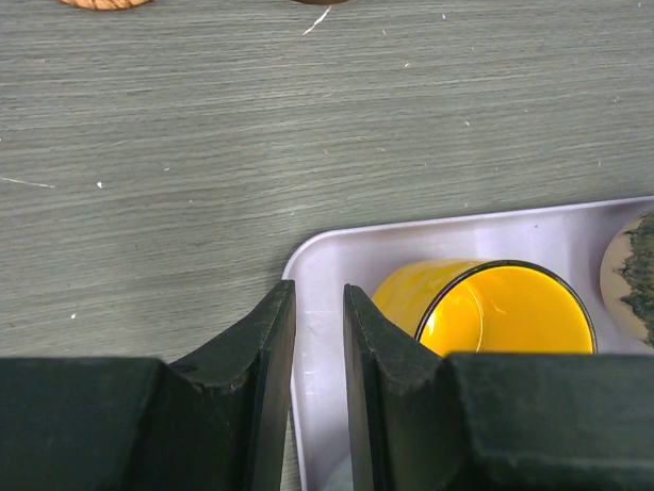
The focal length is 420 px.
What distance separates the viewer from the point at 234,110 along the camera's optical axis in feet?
0.790

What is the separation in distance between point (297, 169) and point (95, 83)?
0.396ft

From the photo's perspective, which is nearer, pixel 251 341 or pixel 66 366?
pixel 66 366

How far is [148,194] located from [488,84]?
0.734 feet

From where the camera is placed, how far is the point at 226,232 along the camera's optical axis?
239 millimetres

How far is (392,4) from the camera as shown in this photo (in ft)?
0.854

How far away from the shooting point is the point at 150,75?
0.760ft

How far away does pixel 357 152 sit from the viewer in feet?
0.836

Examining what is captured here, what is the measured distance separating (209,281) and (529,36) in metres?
0.264

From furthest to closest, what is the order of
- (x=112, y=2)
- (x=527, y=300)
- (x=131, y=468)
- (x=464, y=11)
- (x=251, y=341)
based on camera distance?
(x=464, y=11)
(x=112, y=2)
(x=527, y=300)
(x=251, y=341)
(x=131, y=468)

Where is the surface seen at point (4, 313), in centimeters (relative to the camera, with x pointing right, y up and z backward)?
(-17.0, -3.6, -21.6)

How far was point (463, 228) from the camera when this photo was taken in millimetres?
264

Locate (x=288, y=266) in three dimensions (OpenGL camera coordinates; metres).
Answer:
(-0.022, -0.012, -0.232)

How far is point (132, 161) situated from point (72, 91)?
49 millimetres

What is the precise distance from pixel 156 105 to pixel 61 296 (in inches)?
4.59

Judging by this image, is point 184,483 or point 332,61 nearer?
point 184,483

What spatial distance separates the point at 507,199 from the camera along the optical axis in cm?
27.5

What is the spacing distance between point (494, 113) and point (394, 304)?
155 millimetres

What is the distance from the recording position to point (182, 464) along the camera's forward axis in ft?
0.141

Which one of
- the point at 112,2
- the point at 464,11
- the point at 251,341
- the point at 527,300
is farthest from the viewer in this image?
the point at 464,11

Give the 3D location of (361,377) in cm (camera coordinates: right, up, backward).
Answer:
(0.7, -2.5, -8.0)

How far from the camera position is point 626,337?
0.289 m
